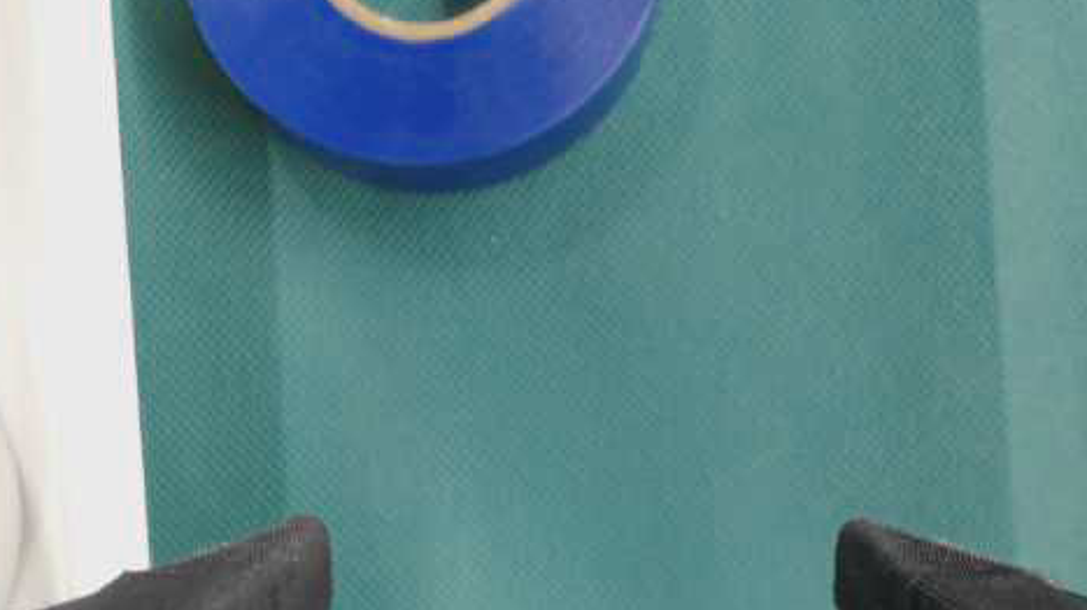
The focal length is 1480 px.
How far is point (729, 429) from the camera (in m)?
0.237
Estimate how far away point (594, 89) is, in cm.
22.0
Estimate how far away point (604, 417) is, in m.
0.237
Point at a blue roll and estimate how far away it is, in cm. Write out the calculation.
Position in the image: (464, 98)
Edge pixels: (224, 67), (634, 67)
Size in the image = 634 - 224 = 410 px
True size ≈ 6.2 cm
Depth = focal length * true size / size in the image = 1480 * 6.2 / 410 = 22.4 cm
